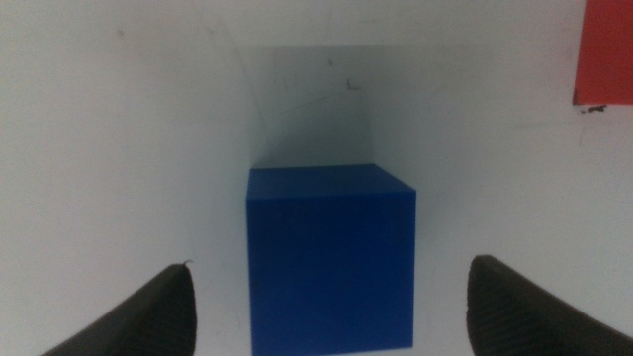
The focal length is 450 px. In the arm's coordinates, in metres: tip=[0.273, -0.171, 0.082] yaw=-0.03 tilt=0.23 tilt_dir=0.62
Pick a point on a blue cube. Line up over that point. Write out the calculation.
Blue cube: at (332, 213)
Going straight down, the gripper lands at: (320, 272)
Error right in the picture ≈ 0.004 m
Error up in the picture ≈ 0.017 m
Picture right, in the arm's axes = (cos(yaw), sin(yaw)) = (cos(-0.03), sin(-0.03)) = (1.000, -0.030)
Picture up, in the arm's axes = (-sin(yaw), cos(yaw)) = (0.030, 1.000)
Move = error right · picture right + error up · picture up = 0.004 · (1.000, -0.030) + 0.017 · (0.030, 1.000) = (0.005, 0.017) m
Goal = tip + move = (0.273, -0.171) + (0.005, 0.017) = (0.278, -0.154) m
Length of the move = √(0.005² + 0.017²) = 0.018 m
Lined up already (within 0.02 m)? 0.018 < 0.02, so yes
